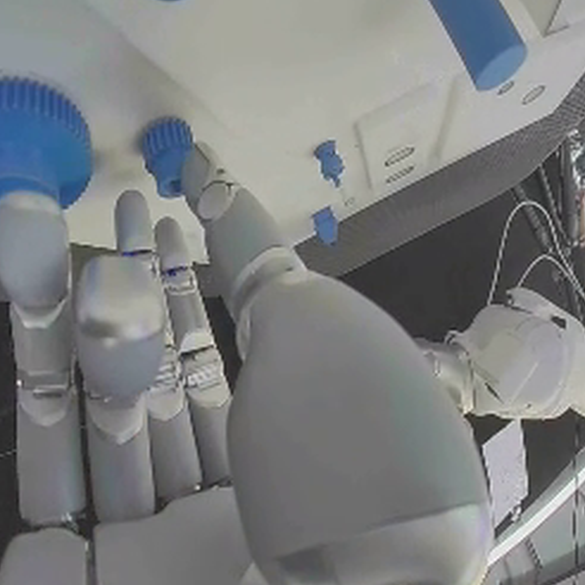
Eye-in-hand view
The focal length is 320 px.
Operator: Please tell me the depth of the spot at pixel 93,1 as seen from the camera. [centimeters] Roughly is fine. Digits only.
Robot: 5
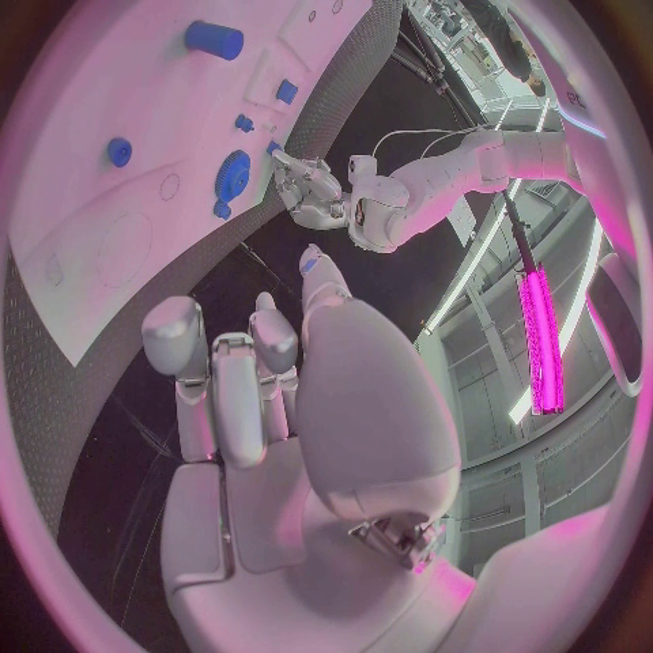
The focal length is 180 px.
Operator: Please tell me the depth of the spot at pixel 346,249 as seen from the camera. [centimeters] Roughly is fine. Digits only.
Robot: 103
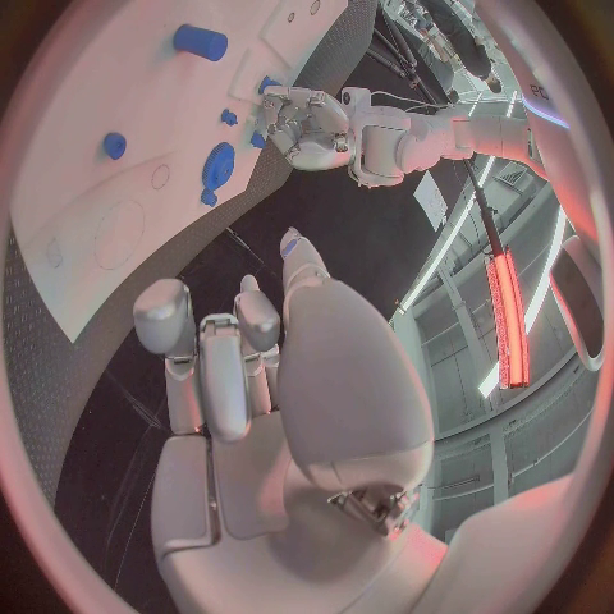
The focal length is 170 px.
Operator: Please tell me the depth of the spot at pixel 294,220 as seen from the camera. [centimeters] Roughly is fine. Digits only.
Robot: 100
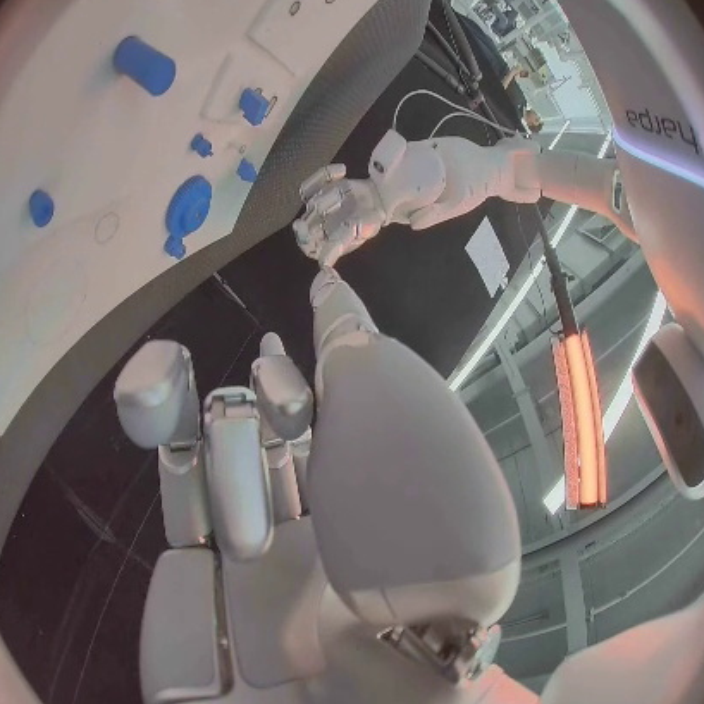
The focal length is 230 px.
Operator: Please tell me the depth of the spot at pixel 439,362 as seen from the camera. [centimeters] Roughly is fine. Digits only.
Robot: 124
